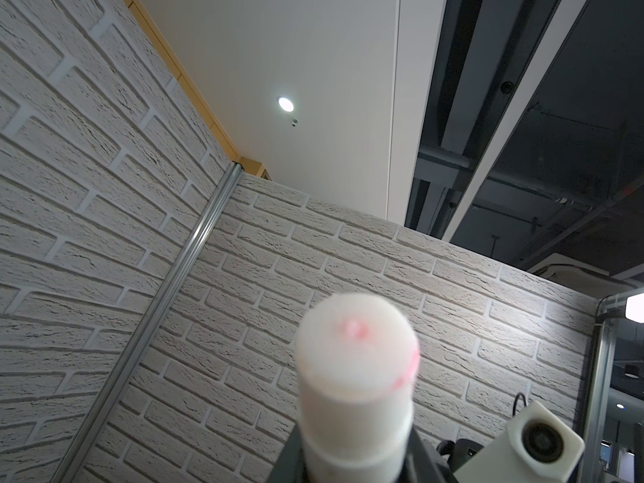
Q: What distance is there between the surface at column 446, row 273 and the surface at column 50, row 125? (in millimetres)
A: 767 mm
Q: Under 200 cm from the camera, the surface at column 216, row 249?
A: yes
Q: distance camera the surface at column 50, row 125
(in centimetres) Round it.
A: 51 cm
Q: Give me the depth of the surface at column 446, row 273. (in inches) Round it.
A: 27 in
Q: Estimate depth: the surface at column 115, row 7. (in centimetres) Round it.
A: 53 cm
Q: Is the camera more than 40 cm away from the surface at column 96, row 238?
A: yes
